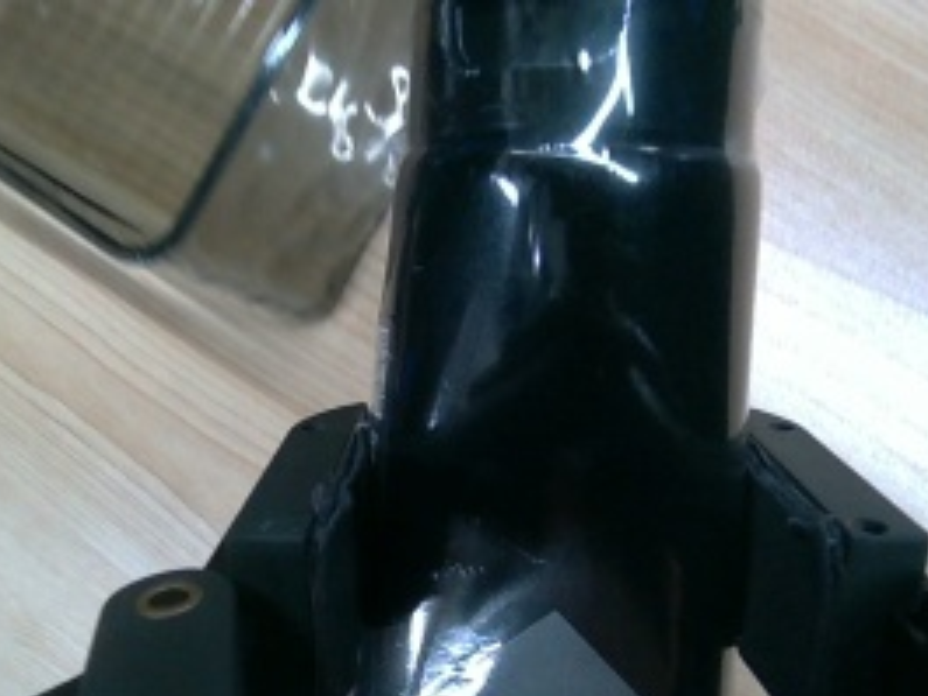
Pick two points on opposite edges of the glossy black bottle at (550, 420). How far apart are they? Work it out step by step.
Real size: about 4.0 cm
Edge pixels: (375, 406), (738, 435)
Apparent size = sqrt((738 - 375)^2 + (435 - 406)^2) = 364 px
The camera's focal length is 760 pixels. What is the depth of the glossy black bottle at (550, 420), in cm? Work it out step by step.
Depth = focal length * real size / apparent size = 760 * 4.0 / 364 = 8.4 cm
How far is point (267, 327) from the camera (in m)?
0.22
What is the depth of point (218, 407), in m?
0.22
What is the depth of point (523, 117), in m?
0.08
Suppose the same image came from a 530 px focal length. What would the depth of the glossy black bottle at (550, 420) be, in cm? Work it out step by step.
Depth = focal length * real size / apparent size = 530 * 4.0 / 364 = 5.8 cm
